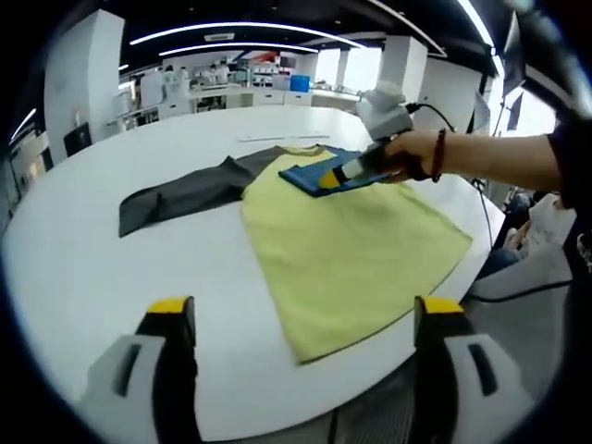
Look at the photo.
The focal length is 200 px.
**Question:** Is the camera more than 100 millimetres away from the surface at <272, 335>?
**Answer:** Yes

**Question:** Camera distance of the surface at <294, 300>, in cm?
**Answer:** Approx. 18.4 centimetres

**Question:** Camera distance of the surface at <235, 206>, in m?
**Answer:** Approx. 0.285 metres

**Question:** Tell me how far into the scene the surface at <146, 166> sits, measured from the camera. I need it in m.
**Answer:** Approx. 0.366 metres

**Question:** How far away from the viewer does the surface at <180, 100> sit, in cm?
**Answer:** Approx. 160.7 centimetres

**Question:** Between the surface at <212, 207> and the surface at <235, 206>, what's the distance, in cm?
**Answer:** Approx. 3.7 centimetres

